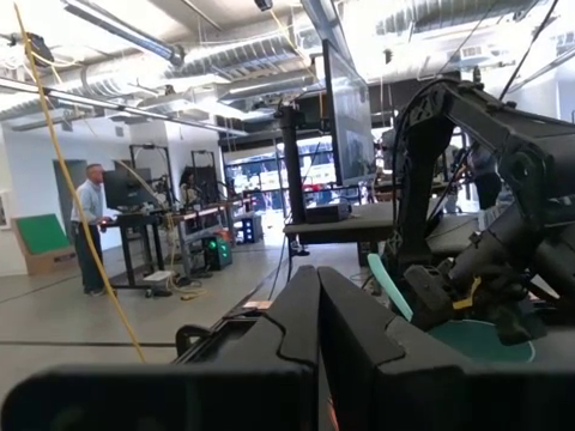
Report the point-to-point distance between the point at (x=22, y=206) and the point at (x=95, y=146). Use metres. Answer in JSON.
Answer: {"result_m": 1.5}
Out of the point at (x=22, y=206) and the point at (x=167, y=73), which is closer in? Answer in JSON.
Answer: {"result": "point at (x=167, y=73)"}
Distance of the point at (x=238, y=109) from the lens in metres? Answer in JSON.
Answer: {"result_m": 5.7}
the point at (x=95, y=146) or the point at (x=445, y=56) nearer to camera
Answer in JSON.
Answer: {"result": "point at (x=445, y=56)"}
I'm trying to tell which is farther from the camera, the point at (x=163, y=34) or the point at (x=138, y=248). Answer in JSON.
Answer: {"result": "point at (x=138, y=248)"}
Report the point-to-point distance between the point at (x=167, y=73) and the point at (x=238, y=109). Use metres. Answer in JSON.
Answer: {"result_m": 1.4}
